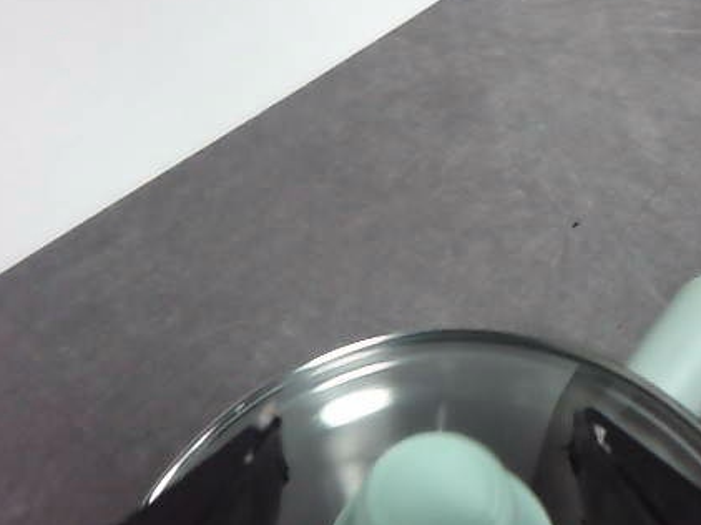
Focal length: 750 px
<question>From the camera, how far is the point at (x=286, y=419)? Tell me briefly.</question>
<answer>Looks like 215 mm.</answer>
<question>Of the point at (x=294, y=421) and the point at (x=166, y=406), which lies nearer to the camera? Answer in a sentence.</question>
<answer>The point at (x=294, y=421) is in front.</answer>
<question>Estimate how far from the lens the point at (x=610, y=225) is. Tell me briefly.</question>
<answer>Close to 468 mm.</answer>
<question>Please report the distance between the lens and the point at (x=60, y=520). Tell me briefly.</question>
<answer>371 mm or so.</answer>
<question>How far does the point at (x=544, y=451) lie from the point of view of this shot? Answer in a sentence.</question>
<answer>It's roughly 212 mm from the lens.</answer>
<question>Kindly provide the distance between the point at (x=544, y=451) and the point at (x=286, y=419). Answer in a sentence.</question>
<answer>The distance is about 74 mm.</answer>
